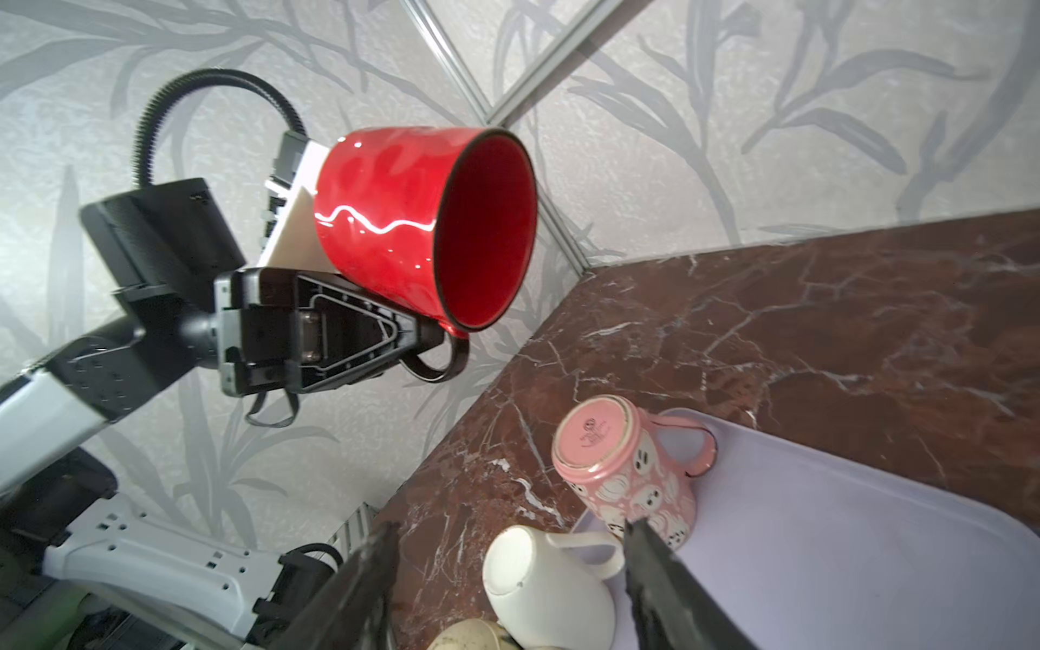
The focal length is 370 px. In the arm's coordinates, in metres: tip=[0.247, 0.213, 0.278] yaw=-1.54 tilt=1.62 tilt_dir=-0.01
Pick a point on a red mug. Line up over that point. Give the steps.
Red mug: at (428, 197)
Where the gripper would land: below the picture
Error right in the picture ~ 0.018 m
Error up in the picture ~ 0.085 m
Picture right, in the arm's axes = (cos(yaw), sin(yaw)) = (cos(-1.54), sin(-1.54)) = (0.031, -1.000)
Picture up, in the arm's axes = (-sin(yaw), cos(yaw)) = (1.000, 0.031)
Move = error right * picture right + error up * picture up = 0.018 * (0.031, -1.000) + 0.085 * (1.000, 0.031) = (0.086, -0.015) m
Target = tip + move = (0.247, 0.213) + (0.086, -0.015) = (0.333, 0.198) m
Length of the move = sqrt(0.086**2 + (-0.015)**2) = 0.087 m
Lined up to begin with (within 0.02 m)? 0.087 >= 0.02, so no
